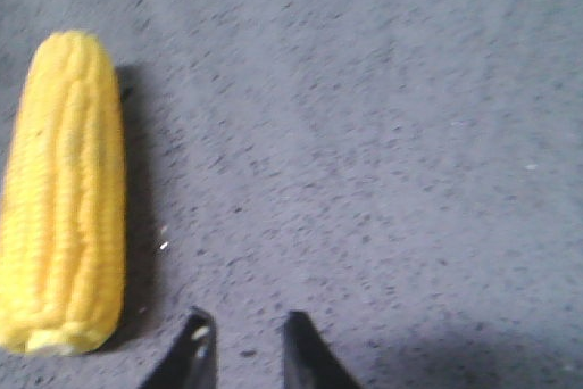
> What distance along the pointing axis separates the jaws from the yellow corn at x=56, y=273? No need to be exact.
roughly 3 in
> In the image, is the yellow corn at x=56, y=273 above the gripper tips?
yes
